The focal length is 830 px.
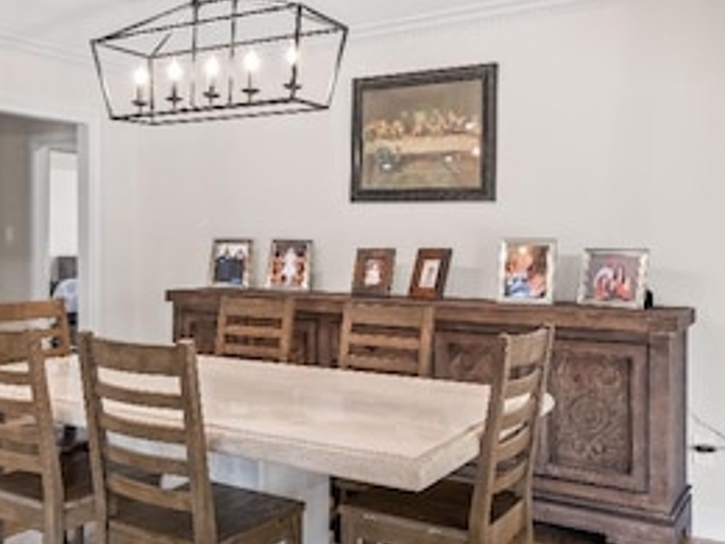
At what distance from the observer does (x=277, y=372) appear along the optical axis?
10.4ft

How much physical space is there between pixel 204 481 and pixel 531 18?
2.81 m

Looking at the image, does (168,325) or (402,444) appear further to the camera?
(168,325)

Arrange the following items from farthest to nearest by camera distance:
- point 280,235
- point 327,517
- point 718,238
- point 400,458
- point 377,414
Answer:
point 280,235 → point 718,238 → point 327,517 → point 377,414 → point 400,458

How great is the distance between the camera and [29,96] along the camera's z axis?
4632mm

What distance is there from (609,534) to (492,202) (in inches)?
62.6

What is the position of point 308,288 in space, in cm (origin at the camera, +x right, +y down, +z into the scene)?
(-31, 9, 453)

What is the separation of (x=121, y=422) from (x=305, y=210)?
2561mm

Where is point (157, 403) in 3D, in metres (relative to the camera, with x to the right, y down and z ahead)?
(-0.53, 0.34, 2.13)

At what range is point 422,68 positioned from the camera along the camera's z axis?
429 cm

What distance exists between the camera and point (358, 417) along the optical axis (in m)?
2.41

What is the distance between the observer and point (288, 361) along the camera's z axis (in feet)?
11.8

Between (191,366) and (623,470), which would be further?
(623,470)

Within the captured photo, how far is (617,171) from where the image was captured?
3.83 metres

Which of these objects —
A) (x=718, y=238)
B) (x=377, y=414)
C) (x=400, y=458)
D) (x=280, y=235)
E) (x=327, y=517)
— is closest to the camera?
(x=400, y=458)

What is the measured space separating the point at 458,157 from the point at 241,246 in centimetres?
139

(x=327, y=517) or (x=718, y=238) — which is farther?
(x=718, y=238)

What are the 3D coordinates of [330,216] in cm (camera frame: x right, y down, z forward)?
(-19, -31, 457)

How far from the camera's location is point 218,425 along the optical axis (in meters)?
2.26

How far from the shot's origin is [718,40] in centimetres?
362

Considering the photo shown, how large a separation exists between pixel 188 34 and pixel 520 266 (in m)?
2.34

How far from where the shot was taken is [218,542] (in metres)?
2.22

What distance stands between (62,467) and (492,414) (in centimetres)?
142
